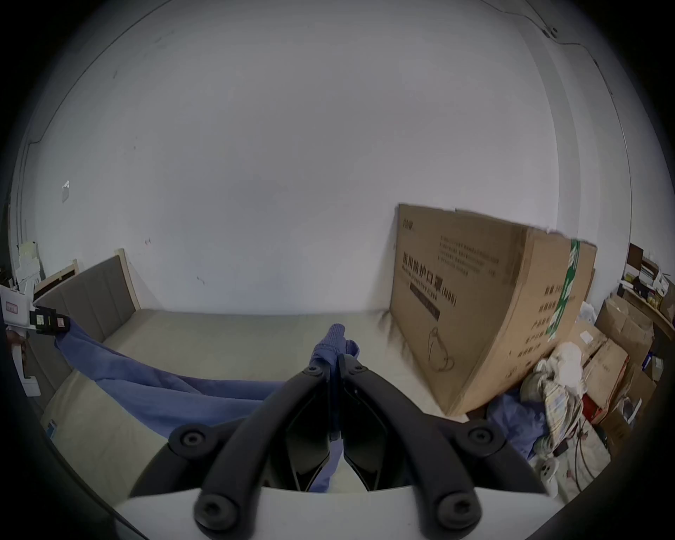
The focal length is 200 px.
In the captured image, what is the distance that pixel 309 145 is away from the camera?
685 mm

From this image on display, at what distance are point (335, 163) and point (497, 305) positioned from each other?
0.720 metres

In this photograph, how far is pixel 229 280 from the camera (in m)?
0.847

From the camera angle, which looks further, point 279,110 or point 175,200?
point 175,200

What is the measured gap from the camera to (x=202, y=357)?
1.888 ft

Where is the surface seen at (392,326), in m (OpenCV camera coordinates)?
(0.236, 0.238, 0.811)

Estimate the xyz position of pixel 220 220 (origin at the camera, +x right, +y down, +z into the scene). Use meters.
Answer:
(-0.509, -0.216, 0.755)

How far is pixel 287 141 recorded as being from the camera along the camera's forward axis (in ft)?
2.210

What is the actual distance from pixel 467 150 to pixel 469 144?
0.133 feet

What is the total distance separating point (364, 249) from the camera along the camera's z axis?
0.851 metres

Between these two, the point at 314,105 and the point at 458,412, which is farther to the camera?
the point at 314,105

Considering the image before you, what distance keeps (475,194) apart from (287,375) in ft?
3.665

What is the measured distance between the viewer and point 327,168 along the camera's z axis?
725 millimetres

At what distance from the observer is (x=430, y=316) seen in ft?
1.796

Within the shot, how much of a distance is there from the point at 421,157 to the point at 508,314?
73.0 cm

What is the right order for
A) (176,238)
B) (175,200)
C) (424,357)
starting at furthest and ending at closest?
(176,238)
(175,200)
(424,357)

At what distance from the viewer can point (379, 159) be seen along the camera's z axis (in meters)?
0.722

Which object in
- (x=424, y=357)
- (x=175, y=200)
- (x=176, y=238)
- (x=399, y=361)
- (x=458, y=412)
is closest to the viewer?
(x=458, y=412)

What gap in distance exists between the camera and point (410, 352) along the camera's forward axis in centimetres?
65.0

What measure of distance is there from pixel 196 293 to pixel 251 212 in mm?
518

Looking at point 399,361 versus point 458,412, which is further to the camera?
point 399,361

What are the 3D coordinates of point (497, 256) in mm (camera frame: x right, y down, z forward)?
(293, -26, 289)

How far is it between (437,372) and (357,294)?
51.7 cm
